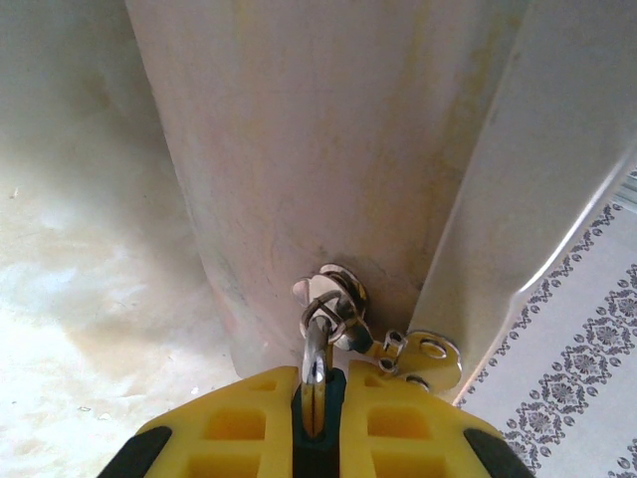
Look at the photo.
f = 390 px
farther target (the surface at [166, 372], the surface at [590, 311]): the surface at [590, 311]
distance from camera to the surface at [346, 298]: 0.078 metres
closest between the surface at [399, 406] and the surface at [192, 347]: the surface at [399, 406]
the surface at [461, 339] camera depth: 0.069 metres
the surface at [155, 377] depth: 0.204 metres
